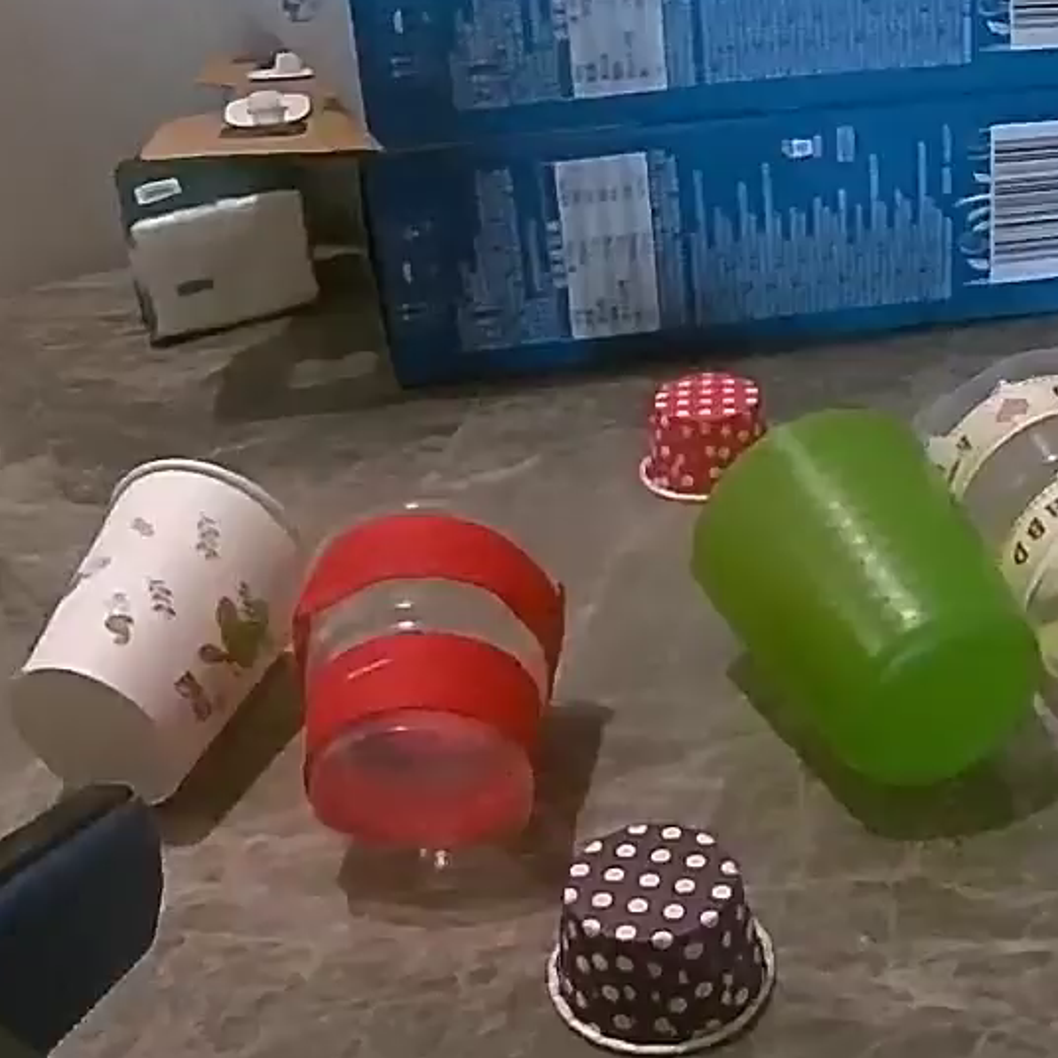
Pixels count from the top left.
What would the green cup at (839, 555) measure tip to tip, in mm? Estimated 102 mm.
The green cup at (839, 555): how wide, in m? It measures about 0.066 m.
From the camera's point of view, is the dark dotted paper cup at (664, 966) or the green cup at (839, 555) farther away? I think the green cup.
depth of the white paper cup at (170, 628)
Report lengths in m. 0.373 m, roughly.
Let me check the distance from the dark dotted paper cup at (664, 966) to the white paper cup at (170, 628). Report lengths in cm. That's roughly 16.2 cm.
